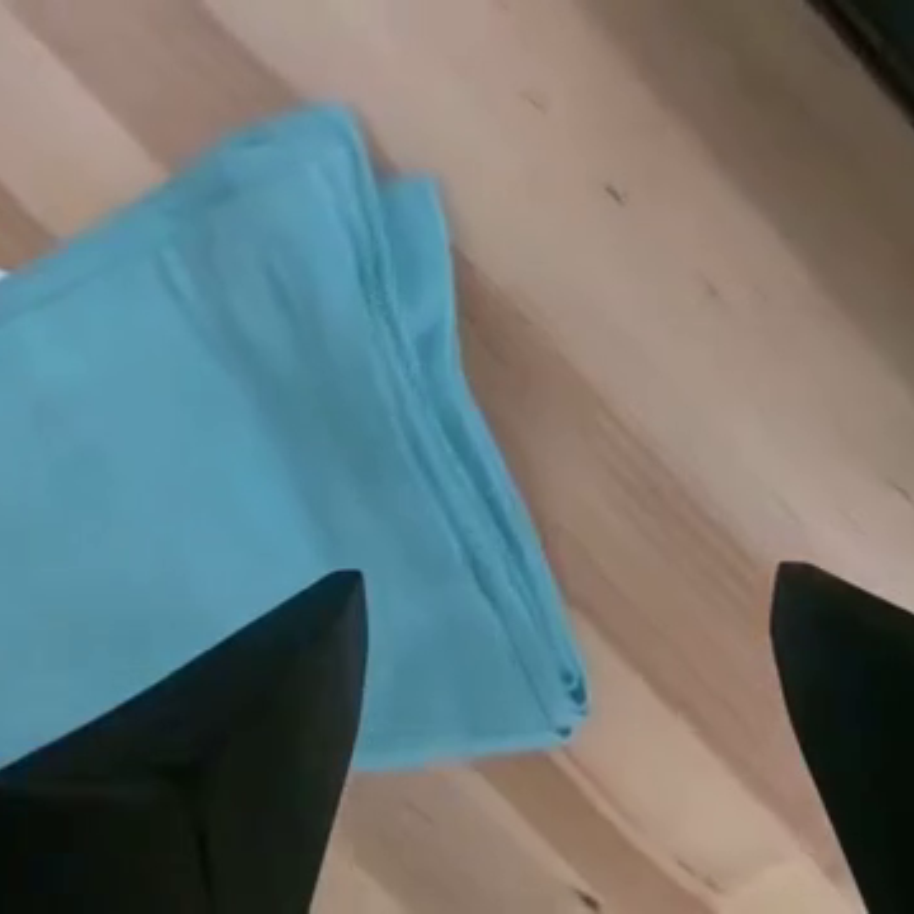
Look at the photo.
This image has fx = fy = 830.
How do I get my jaws over to the pale blue cloth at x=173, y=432? Need all three directions. Measure in centimetres.
Answer: Left: 7.5 centimetres / up: 0.2 centimetres / forward: 6.3 centimetres.
